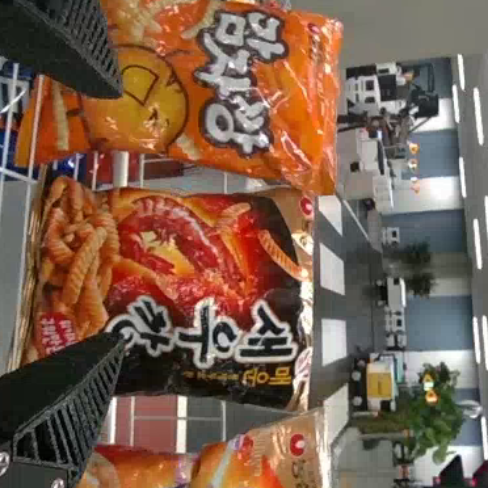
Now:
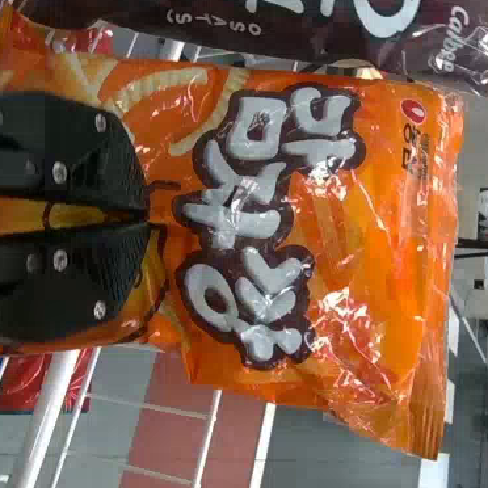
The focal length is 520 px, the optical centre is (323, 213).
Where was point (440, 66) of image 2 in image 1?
out of view
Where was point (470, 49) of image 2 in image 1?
out of view
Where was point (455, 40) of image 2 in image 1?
out of view
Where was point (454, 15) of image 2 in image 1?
out of view
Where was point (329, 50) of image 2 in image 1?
out of view
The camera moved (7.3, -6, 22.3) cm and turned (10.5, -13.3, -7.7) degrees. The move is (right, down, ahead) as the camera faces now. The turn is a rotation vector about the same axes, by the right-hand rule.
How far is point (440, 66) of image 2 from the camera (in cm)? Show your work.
Same point in image 1: out of view, so can't triangulate
Estimated depth ≈ 24.7 cm
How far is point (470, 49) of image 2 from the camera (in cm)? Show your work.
Same point in image 1: out of view, so can't triangulate
Estimated depth ≈ 24.9 cm
